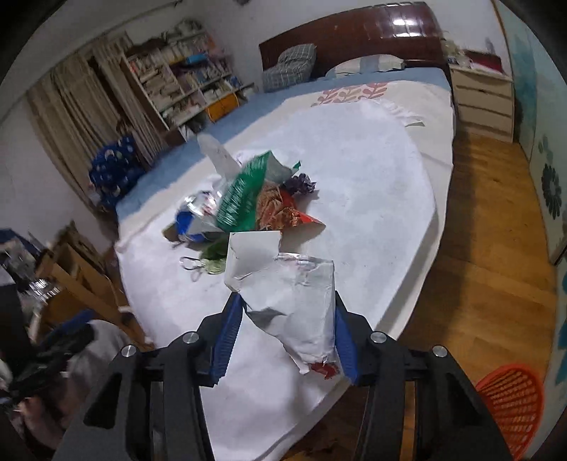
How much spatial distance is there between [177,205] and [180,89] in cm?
218.1

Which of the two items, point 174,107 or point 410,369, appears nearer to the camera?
point 410,369

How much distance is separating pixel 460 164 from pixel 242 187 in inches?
50.15

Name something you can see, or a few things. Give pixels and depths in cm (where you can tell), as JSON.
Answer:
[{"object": "white wrapper", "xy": [294, 301], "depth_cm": 11.1}, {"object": "orange basket", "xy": [510, 401]}]

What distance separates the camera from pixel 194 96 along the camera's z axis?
1.926 m

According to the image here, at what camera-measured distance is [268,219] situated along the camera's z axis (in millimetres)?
222

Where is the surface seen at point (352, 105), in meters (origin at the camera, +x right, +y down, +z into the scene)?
(0.232, -0.472, 0.609)

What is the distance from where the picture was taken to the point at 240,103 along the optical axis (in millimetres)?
2101

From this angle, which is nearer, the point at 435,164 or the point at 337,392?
the point at 337,392

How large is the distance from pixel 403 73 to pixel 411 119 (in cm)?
93.0

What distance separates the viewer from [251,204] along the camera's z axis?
19.6cm

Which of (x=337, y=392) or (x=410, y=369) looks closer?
(x=410, y=369)

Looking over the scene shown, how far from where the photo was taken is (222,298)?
0.220m

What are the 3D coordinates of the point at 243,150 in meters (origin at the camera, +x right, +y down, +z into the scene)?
(-0.132, -0.302, 0.652)

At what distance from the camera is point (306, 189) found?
28.6 cm

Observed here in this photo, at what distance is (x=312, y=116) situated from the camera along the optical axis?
0.666 metres

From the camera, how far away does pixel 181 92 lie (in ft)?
5.838
